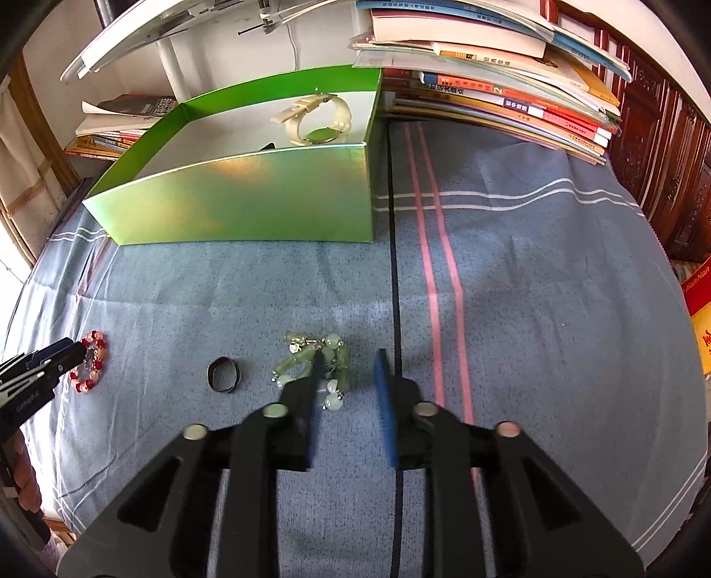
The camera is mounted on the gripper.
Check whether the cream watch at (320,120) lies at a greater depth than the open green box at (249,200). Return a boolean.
True
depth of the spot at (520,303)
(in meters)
0.140 m
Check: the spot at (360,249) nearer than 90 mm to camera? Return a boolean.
False
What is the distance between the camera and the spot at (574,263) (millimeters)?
148 mm
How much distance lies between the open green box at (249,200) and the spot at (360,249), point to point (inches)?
3.0 in
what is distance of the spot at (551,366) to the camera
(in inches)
4.7 in
